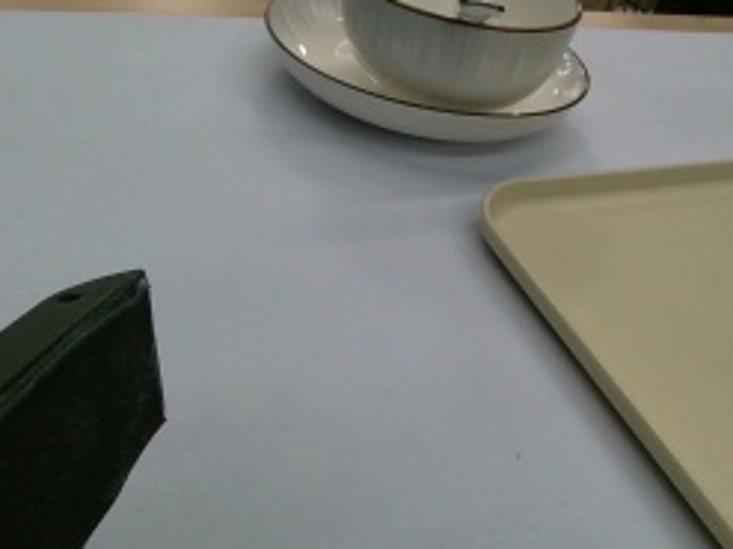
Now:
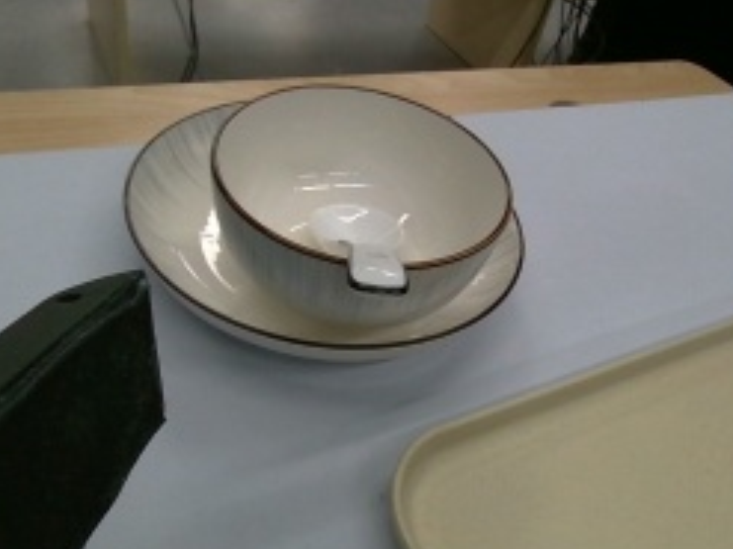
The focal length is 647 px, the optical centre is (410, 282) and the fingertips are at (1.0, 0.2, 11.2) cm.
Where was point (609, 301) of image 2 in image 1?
[666, 146]
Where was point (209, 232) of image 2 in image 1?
[340, 47]
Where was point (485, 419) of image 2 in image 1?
[558, 183]
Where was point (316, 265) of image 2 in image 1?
[428, 24]
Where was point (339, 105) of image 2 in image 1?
out of view
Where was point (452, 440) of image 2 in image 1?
[531, 193]
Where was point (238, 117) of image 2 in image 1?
out of view
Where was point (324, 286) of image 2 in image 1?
[433, 42]
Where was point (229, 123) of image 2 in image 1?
out of view
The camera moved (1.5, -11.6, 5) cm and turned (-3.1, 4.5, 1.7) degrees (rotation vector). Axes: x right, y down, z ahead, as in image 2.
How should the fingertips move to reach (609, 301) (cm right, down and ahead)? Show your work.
Same point in image 1: (666, 146)
Lens distortion: small
Without the rotation = (666, 146) rotated by (3.1, -4.5, -1.7) degrees = (607, 106)
Parallax in y = 106 - 301 = -195 px
Pixels from centre = 106 - 282 = -176 px
Depth = (focal length * move down - pixels from centre * move ahead) / parallax = (647 * (-11.6) - (-176) * 5) / (-195) = (-7505.2 - (-880)) / (-195) = -6625.2 / (-195) = 34.0 cm
Right of the camera = (x - centre x) * depth / focal length = (609 - 410) * 34.0 / 647 = 10.5 cm
Down from the camera = (y - centre y) * depth / focal length = (301 - 282) * 34.0 / 647 = 1.0 cm
Offset = (right, down, depth) - fingertips = (10.5, 1.0, 34.0) - (1.0, 0.2, 11.2) = (9.5, 0.8, 22.8) cm
If I closed now, would that point be between the fingertips? no
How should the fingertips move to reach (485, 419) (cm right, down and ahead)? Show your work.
Same point in image 1: (558, 183)
Lens distortion: small
Without the rotation = (558, 183) rotated by (3.1, -4.5, -1.7) degrees = (503, 145)
Parallax in y = 145 - 419 = -274 px
Pixels from centre = 145 - 282 = -137 px
Depth = (focal length * move down - pixels from centre * move ahead) / parallax = (647 * (-11.6) - (-137) * 5) / (-274) = (-7505.2 - (-685)) / (-274) = -6820.2 / (-274) = 24.9 cm
Right of the camera = (x - centre x) * depth / focal length = (485 - 410) * 24.9 / 647 = 2.9 cm
Down from the camera = (y - centre y) * depth / focal length = (419 - 282) * 24.9 / 647 = 5.3 cm
Offset = (right, down, depth) - fingertips = (2.9, 5.3, 24.9) - (1.0, 0.2, 11.2) = (1.9, 5.1, 13.7) cm
If I closed now, would that point be between the fingertips? no
